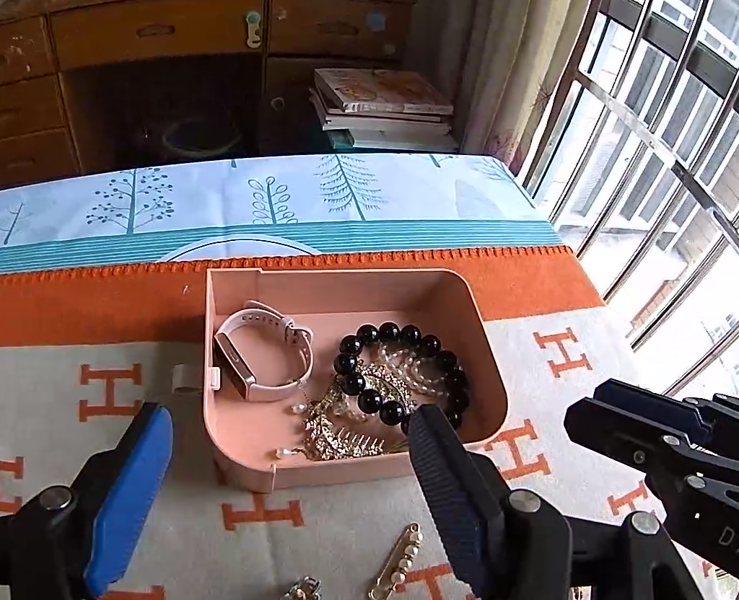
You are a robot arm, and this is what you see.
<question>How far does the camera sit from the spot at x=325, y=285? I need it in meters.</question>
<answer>0.300 m</answer>
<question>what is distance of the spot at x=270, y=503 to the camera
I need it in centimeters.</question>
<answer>23.4 cm</answer>
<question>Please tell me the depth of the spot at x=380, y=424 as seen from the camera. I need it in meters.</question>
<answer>0.276 m</answer>
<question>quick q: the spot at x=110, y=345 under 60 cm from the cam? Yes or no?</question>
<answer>Yes</answer>
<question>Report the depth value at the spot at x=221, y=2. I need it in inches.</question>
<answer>30.0 in</answer>
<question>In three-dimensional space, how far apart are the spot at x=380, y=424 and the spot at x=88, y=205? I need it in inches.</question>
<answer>12.9 in</answer>
